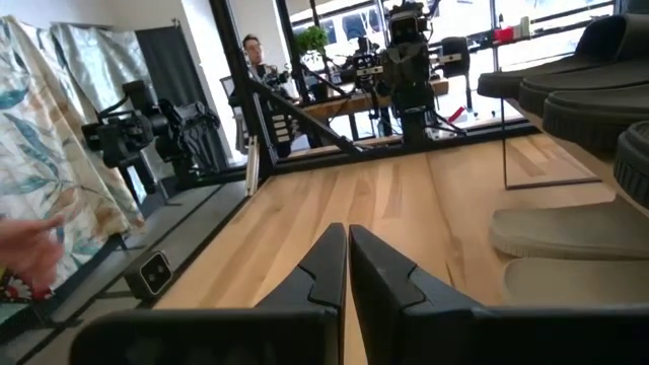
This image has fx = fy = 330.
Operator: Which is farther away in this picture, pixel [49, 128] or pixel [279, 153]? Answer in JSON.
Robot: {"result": "pixel [49, 128]"}
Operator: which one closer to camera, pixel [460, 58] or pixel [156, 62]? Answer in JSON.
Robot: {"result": "pixel [460, 58]"}
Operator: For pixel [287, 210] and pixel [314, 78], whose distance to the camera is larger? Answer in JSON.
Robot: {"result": "pixel [314, 78]"}
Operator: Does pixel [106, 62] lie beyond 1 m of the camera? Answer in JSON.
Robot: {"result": true}
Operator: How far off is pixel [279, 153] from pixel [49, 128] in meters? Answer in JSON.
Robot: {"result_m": 1.84}
